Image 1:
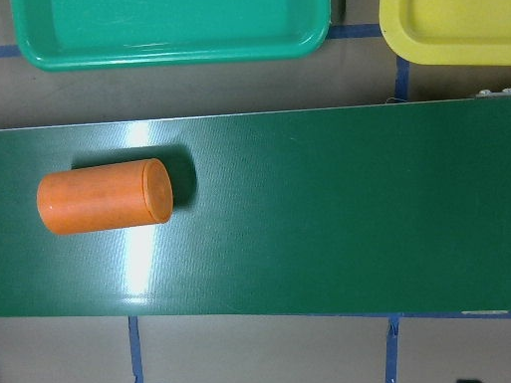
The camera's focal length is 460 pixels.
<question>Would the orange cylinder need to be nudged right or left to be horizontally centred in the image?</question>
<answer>Right.</answer>
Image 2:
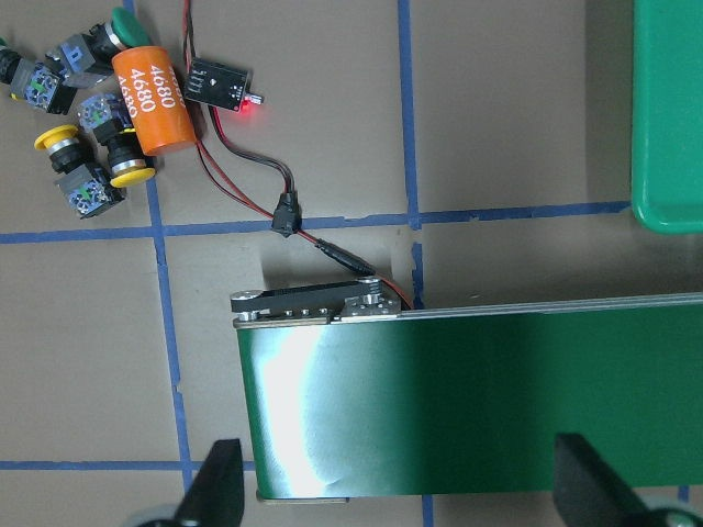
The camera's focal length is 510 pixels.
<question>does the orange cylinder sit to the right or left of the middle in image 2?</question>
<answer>Left.</answer>
